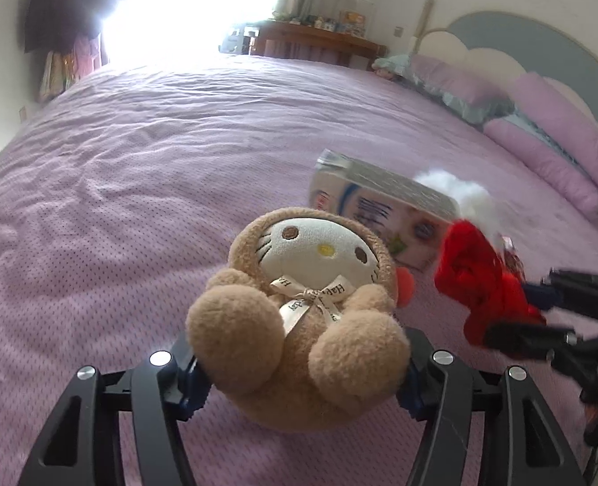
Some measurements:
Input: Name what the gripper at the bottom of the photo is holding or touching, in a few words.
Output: a tan plush toy
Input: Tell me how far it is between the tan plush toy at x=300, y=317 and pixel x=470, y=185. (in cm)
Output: It comes to 22.6 cm.
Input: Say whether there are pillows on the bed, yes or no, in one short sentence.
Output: Yes, there are pillows on the bed.
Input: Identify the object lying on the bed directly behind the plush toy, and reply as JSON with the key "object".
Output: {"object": "box"}
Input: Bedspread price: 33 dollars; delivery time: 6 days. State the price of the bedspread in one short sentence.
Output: The bedspread costs 33 dollars.
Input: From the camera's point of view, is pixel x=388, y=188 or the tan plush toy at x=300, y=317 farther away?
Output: Pixel x=388, y=188 is deeper.
